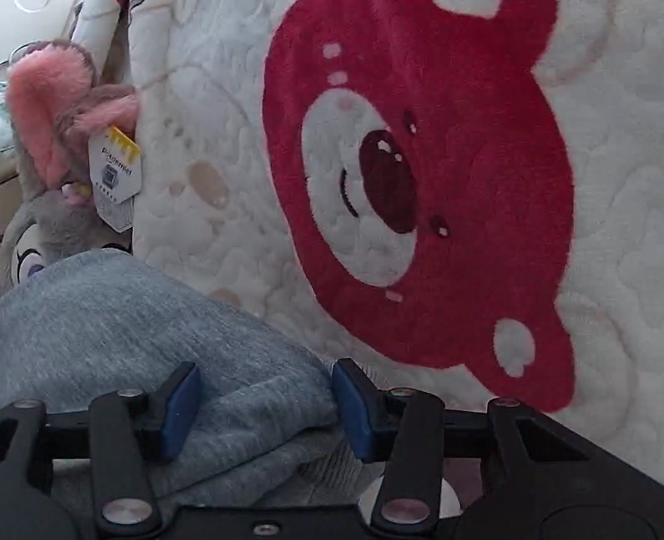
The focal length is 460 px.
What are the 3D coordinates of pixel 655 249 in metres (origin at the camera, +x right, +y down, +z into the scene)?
(0.122, -0.007, 0.145)

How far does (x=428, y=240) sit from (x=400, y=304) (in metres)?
0.045

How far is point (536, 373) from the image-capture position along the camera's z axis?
0.204 m

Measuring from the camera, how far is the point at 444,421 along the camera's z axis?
0.093 meters

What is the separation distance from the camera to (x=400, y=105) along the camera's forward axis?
0.210 m

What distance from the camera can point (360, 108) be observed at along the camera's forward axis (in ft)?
0.745

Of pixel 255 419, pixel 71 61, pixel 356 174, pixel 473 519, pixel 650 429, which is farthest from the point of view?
pixel 71 61

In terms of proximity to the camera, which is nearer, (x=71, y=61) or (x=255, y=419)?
(x=255, y=419)

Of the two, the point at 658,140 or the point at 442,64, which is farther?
the point at 442,64

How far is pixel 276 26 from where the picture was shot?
0.252 metres

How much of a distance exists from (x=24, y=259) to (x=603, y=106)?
1.601ft

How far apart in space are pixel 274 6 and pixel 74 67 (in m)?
0.217

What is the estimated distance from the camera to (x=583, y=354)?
182mm

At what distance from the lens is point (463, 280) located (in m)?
0.221

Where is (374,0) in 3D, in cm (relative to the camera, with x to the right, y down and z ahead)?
(2.4, -12.6, 19.7)

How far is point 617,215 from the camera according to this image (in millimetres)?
153

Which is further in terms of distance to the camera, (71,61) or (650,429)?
(71,61)

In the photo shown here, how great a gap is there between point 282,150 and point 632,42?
0.208 m

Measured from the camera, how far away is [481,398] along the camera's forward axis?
9.22 inches

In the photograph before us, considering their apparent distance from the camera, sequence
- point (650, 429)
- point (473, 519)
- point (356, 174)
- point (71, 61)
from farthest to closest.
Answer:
point (71, 61), point (356, 174), point (650, 429), point (473, 519)

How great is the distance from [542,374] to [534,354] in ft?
0.035

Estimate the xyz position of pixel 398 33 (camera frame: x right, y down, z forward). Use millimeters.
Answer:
(33, -106, 194)

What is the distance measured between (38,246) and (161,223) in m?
0.155
